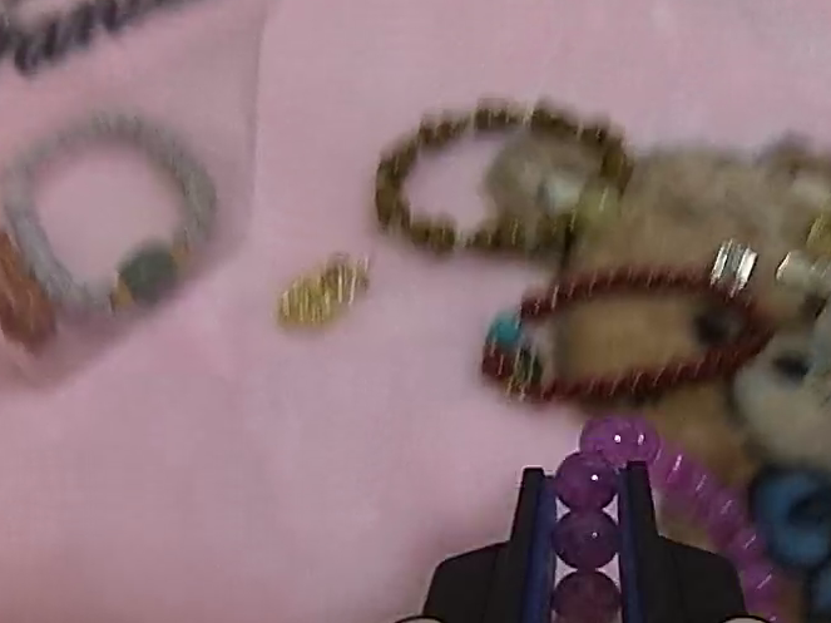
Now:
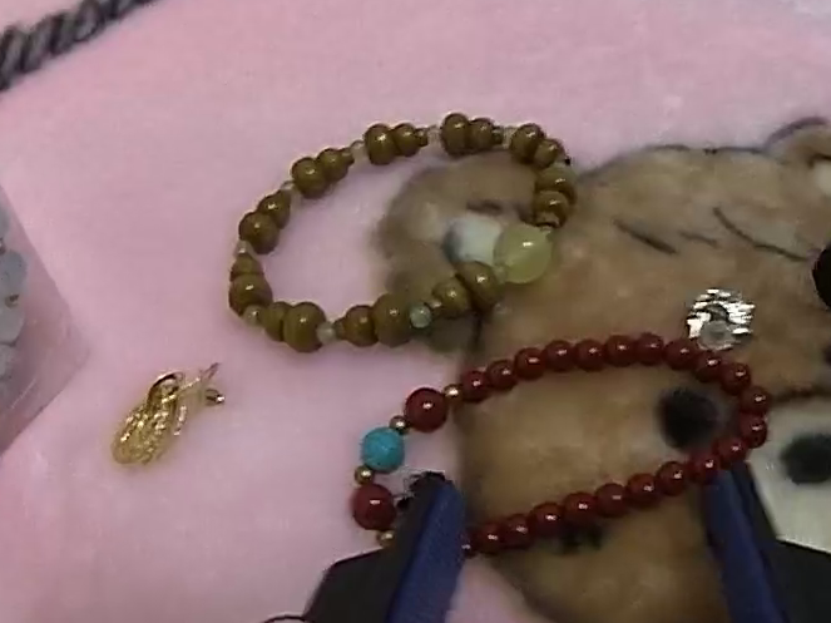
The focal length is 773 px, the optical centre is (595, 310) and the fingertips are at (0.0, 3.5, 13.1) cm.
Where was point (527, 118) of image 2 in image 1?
[597, 110]
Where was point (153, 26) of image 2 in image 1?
out of view
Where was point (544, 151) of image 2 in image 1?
[612, 135]
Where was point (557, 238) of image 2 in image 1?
[621, 198]
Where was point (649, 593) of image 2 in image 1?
[690, 439]
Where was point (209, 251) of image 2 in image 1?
[354, 174]
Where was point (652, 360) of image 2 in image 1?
[690, 287]
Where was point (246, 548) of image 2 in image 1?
[397, 392]
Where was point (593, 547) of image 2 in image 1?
[652, 405]
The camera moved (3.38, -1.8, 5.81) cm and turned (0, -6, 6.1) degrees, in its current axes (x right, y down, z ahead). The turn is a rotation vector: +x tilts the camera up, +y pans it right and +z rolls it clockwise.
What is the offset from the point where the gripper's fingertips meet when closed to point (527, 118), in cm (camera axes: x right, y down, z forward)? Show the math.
In image 1: (597, 110)
Lens distortion: small
Without the rotation = (597, 110) rotated by (0, 6, -6.1) degrees = (657, 106)
Disparity in x = 657 - 527 = 130 px
Pixels from centre = 657 - 595 = 62 px
Depth = (focal length · move right - pixels from centre · move ahead) / disparity = (773 · 3.38 - 62 · 5.81) / 130 = (2612.74 - 360.22) / 130 = 2252.52 / 130 = 17.3 cm
Right of the camera = (x - centre x) · depth / focal length = (527 - 595) · 17.3 / 773 = -1.5 cm
Down from the camera = (y - centre y) · depth / focal length = (118 - 310) · 17.3 / 773 = -4.3 cm
From the fingertips = (right, down, depth) - fingertips = (-1.5, -4.3, 17.3) - (0.0, 3.5, 13.1) = (-1.5, -7.8, 4.2) cm
Would the fingertips close on that exact spot? no
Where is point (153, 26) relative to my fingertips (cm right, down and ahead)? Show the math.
In image 1: out of view, so can't triangulate
Depth by eye ≈ 18.7 cm
Right of the camera ≈ -12.8 cm
Down from the camera ≈ -8.3 cm
From the fingertips = (right, down, depth) - fingertips = (-12.8, -8.3, 18.7) - (0.0, 3.5, 13.1) = (-12.8, -11.8, 5.6) cm
Would the fingertips close on that exact spot? no
